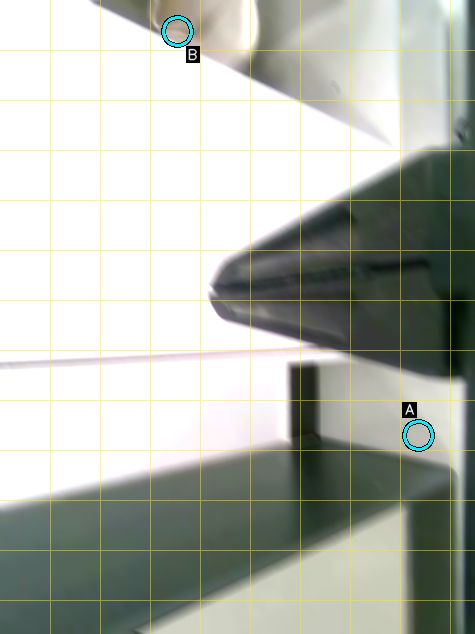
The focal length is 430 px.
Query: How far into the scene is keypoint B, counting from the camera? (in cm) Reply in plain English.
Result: 51.3 centimetres from the camera.
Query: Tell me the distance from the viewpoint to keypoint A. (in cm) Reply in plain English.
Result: That's 67.8 centimetres.
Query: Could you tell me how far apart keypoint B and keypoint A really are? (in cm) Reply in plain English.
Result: That's roughly 64.3 centimetres.
